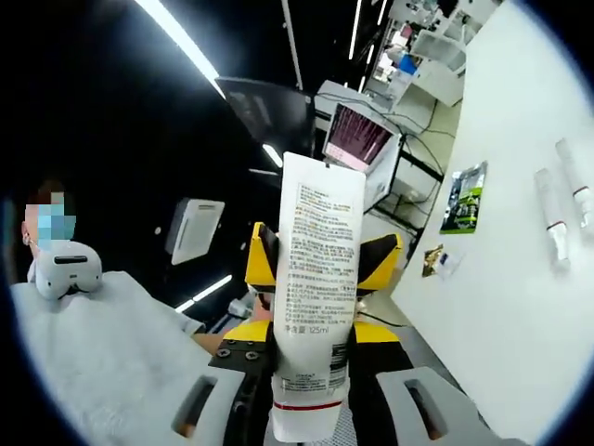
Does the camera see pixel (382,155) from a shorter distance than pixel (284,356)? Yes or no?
No.
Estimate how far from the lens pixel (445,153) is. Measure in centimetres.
180
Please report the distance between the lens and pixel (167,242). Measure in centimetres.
218
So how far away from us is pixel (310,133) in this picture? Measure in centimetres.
67
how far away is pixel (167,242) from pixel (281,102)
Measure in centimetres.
255
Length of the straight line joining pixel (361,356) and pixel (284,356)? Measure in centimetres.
4
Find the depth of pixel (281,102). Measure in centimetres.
51
